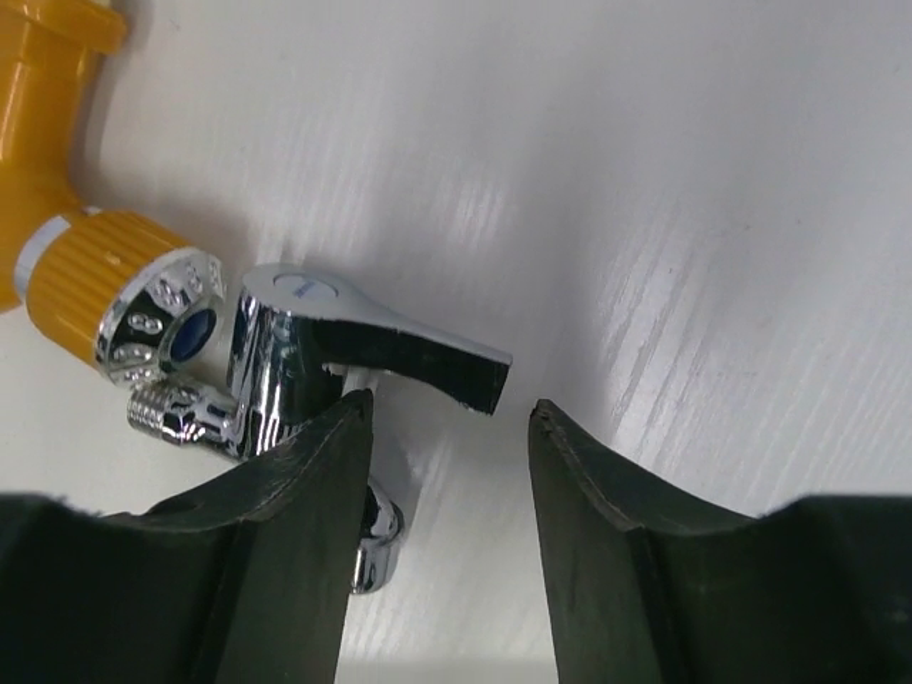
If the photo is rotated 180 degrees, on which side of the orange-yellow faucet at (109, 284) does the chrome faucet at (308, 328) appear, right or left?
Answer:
left
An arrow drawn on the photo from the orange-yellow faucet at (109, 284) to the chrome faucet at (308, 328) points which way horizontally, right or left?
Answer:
right
